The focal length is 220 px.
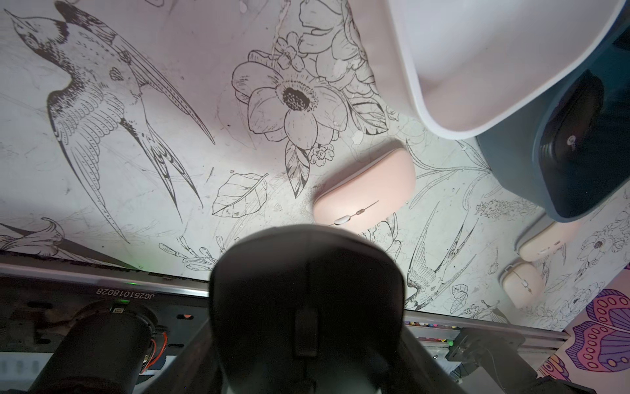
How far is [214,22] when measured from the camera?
0.491 feet

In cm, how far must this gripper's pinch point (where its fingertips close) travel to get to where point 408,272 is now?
25.0

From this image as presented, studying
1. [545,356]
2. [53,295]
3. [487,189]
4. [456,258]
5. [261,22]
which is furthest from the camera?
[545,356]

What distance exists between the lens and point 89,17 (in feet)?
0.440

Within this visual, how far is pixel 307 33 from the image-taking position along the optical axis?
0.165 metres

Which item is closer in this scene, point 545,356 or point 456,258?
point 456,258

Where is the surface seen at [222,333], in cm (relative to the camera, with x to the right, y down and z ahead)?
(-2.3, 3.7, 6.3)

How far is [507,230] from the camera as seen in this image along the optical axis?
317 mm

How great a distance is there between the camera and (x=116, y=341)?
195mm

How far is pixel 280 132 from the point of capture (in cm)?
18.7

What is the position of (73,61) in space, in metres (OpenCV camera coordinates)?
(-0.147, -0.079, 0.140)

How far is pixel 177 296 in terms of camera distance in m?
0.222

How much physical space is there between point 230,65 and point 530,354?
0.795 m

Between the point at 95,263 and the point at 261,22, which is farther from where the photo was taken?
the point at 95,263

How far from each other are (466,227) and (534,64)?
7.12 inches

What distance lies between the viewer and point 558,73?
0.158 meters

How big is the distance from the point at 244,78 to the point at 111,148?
4.30 inches

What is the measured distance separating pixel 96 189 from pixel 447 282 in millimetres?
425

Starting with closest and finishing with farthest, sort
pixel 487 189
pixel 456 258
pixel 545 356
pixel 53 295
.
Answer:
pixel 53 295 → pixel 487 189 → pixel 456 258 → pixel 545 356

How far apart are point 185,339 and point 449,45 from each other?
10.44 inches

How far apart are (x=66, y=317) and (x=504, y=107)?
1.269ft

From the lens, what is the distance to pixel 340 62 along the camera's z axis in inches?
7.00

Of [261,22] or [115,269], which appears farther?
[115,269]

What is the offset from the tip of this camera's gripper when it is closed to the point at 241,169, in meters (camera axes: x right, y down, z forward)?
(-0.056, -0.069, 0.096)

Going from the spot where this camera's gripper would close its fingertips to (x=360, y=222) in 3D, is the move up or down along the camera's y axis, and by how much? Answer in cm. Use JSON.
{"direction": "up", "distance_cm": 2.4}

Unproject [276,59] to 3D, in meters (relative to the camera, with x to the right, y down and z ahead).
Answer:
(-0.022, -0.094, 0.166)

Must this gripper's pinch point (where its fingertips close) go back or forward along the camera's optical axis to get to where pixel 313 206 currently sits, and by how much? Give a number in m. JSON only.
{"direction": "forward", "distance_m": 0.118}
